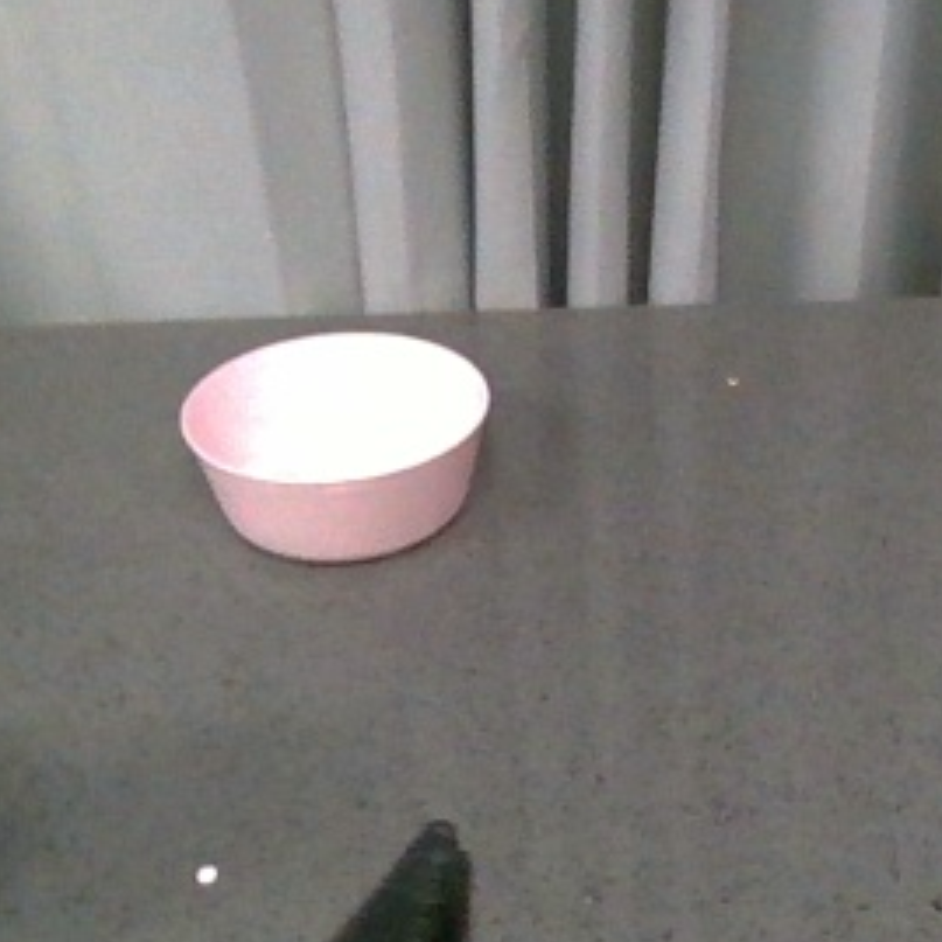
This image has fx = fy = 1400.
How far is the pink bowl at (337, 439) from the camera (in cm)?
55.2
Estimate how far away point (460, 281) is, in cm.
72.4
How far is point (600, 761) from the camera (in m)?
0.438
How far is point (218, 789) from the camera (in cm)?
42.9
